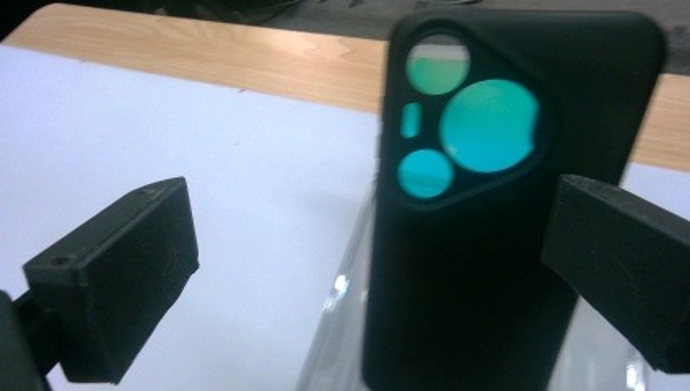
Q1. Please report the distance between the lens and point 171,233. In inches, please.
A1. about 3.1 inches

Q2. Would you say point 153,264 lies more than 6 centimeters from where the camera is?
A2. yes

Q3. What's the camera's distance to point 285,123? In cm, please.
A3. about 27.6 centimeters

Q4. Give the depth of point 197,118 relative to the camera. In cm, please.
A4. about 29.7 centimeters

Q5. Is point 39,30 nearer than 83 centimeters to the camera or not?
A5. yes

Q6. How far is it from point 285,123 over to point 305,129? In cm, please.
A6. about 1.9 centimeters

